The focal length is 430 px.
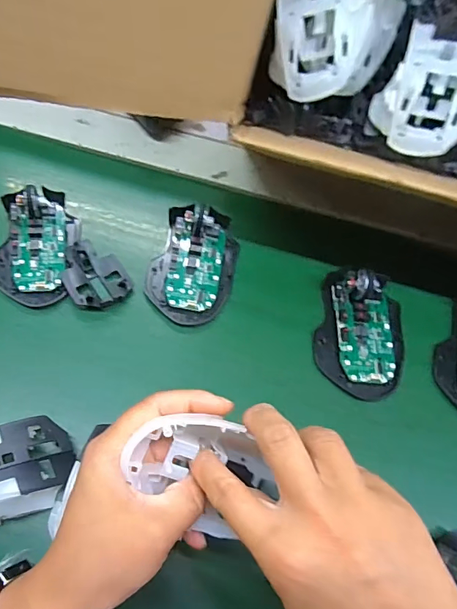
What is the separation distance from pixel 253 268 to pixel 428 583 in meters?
0.286

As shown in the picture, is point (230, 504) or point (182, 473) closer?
point (230, 504)

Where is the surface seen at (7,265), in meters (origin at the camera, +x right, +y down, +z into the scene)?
(-0.195, -0.032, 0.358)

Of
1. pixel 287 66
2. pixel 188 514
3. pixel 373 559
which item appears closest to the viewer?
pixel 373 559

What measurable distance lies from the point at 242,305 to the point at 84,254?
146 millimetres

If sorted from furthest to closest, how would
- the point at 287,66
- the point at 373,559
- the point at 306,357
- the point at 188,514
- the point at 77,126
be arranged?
the point at 77,126 > the point at 306,357 > the point at 287,66 > the point at 188,514 > the point at 373,559

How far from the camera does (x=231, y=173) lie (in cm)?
46.0

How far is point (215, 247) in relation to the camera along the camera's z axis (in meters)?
0.404

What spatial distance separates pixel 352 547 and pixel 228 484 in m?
0.057

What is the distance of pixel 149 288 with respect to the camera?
375mm

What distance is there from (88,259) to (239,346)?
0.153 metres

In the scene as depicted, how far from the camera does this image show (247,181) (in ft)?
1.512

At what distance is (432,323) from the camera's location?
0.410 metres

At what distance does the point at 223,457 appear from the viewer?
220 millimetres

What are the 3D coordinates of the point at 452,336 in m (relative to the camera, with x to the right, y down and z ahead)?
(0.184, 0.035, 0.406)

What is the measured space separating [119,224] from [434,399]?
31.0cm

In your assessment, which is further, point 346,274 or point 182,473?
point 346,274

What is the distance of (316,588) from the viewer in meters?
0.157

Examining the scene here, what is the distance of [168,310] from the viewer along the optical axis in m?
0.367

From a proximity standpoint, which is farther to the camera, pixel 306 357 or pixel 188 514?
pixel 306 357

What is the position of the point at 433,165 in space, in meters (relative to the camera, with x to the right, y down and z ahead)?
(0.142, -0.092, 0.373)

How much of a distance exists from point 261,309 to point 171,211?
4.71 inches

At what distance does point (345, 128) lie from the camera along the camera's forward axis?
1.216 ft
